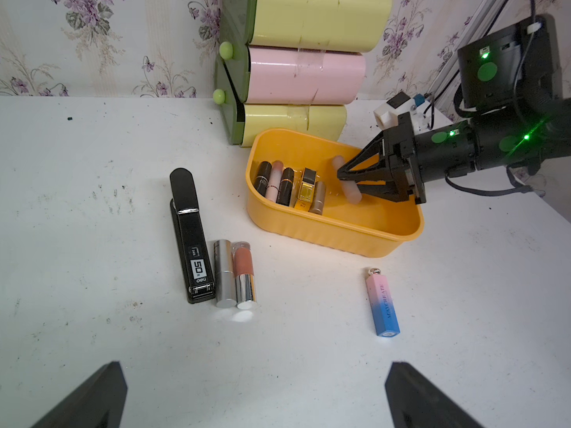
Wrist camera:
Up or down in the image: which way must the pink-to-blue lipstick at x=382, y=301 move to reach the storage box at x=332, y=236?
up

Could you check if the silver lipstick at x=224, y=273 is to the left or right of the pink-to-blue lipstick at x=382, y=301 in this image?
left

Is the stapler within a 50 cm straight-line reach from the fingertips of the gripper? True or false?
true

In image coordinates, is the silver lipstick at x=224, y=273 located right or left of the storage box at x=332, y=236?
left

